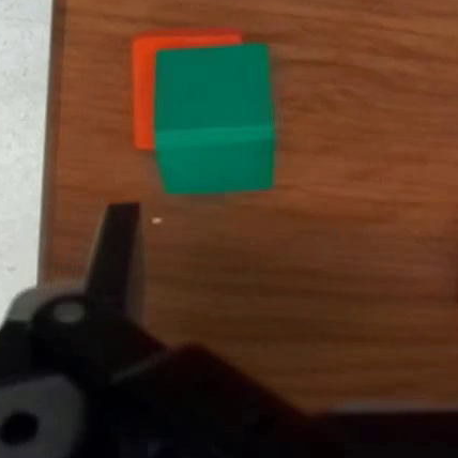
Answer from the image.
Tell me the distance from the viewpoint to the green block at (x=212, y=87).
Roughly 19.9 centimetres from the viewpoint.

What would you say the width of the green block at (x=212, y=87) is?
I'd put it at 2.9 centimetres.

